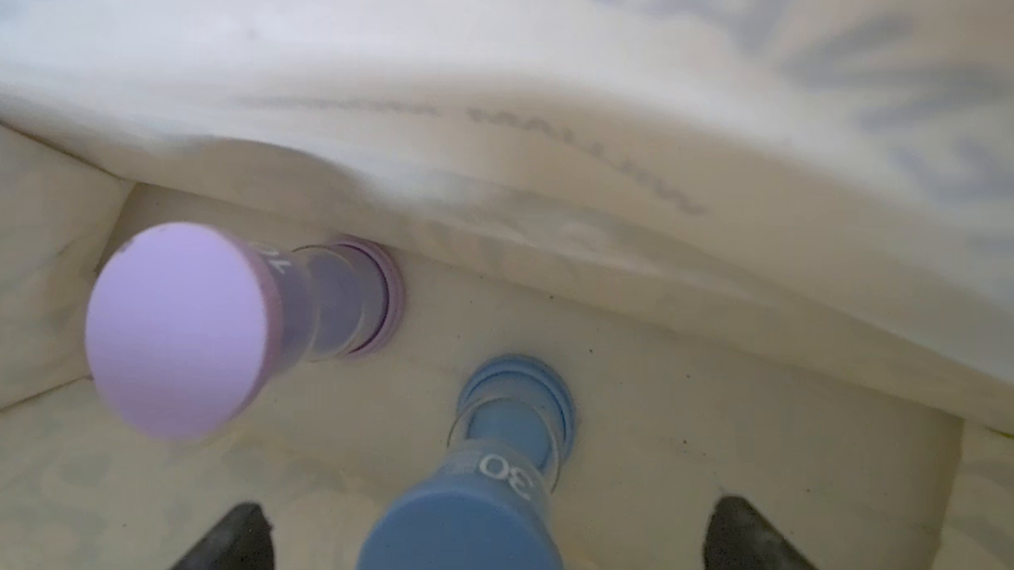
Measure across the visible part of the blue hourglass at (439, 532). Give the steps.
Physical span ≈ 3.6 cm
Edges: (372, 530), (551, 536)
Span in the image = sqrt((551 - 372)^2 + (536 - 530)^2) = 179 px
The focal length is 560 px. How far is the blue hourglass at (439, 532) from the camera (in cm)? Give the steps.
Distance = focal length * physical span / span in the image = 560 * 3.6 / 179 = 11.3 cm
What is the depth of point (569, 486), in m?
0.198
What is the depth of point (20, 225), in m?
0.178
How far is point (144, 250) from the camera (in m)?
0.123
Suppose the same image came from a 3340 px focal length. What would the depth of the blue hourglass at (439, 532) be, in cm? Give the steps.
Distance = focal length * physical span / span in the image = 3340 * 3.6 / 179 = 67.2 cm
